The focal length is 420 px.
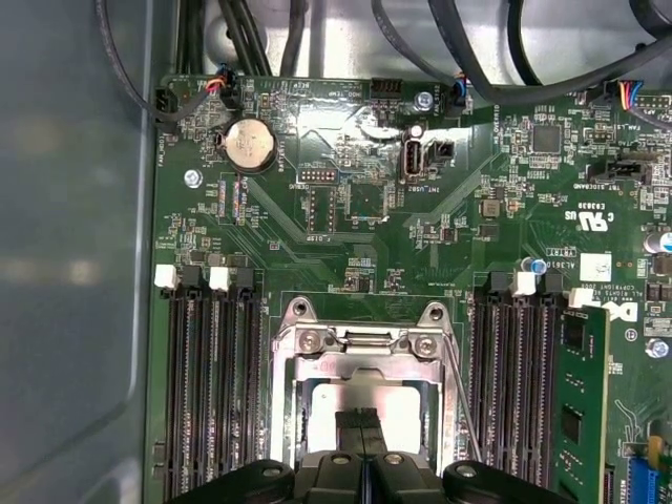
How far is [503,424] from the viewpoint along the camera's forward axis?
0.168m

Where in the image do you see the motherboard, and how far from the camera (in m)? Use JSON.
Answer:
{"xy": [347, 242], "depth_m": 0.172}

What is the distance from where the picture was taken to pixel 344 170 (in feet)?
0.566

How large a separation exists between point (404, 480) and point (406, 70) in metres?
0.162

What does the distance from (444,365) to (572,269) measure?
67 mm

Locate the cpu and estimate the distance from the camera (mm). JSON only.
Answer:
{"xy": [357, 397], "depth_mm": 162}

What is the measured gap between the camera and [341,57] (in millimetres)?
186

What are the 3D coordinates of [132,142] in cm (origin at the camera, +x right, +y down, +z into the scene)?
(-7.7, -4.4, 15.9)

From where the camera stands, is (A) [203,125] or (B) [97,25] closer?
(B) [97,25]

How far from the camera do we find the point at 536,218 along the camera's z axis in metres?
0.172

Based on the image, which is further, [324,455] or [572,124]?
[572,124]

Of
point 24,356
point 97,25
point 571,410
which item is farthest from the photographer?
point 571,410

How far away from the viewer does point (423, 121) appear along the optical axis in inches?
6.79

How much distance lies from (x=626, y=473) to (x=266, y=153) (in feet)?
0.650

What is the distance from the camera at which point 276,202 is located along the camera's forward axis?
0.565 feet

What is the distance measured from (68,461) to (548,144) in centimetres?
20.8

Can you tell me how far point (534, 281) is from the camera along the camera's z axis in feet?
0.520

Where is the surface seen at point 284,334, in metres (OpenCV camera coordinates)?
(-0.020, 0.031, 0.168)

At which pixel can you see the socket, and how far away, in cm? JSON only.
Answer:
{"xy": [362, 338], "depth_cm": 16.5}

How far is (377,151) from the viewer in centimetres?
17.2
